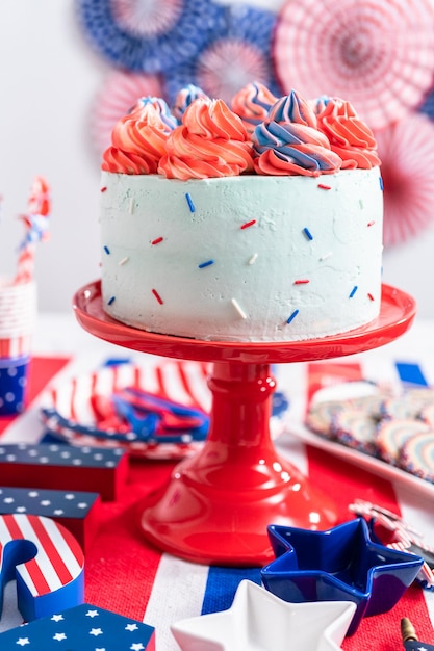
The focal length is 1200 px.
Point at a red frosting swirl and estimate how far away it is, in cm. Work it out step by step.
Position in the image: (207, 144)
Opposite edges: (158, 166), (244, 127)
Apparent size = sqrt((244 - 158)^2 + (166 - 127)^2) = 94 px
True size: about 5.9 cm
Distance = focal length * true size / apparent size = 1200 * 5.9 / 94 = 75.3 cm
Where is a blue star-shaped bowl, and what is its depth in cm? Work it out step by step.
Position in the image: (338, 568)
Opposite edges: (265, 566), (413, 578)
Apparent size = sqrt((413 - 265)^2 + (578 - 566)^2) = 148 px
True size: about 9.2 cm
Distance = focal length * true size / apparent size = 1200 * 9.2 / 148 = 74.6 cm
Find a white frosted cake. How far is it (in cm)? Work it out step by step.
Position in the image: (240, 225)
Opposite edges: (101, 208), (380, 243)
Apparent size = sqrt((380 - 101)^2 + (243 - 208)^2) = 281 px
True size: about 17.7 cm
Distance = focal length * true size / apparent size = 1200 * 17.7 / 281 = 75.6 cm
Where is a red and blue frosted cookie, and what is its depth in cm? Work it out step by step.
Position in the image: (397, 437)
Opposite edges: (379, 453), (415, 419)
Apparent size = sqrt((415 - 379)^2 + (453 - 419)^2) = 50 px
True size: about 3.9 cm
Distance = focal length * true size / apparent size = 1200 * 3.9 / 50 = 93.6 cm
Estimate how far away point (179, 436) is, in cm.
95.6
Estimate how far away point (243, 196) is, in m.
0.736
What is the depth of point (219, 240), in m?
0.742
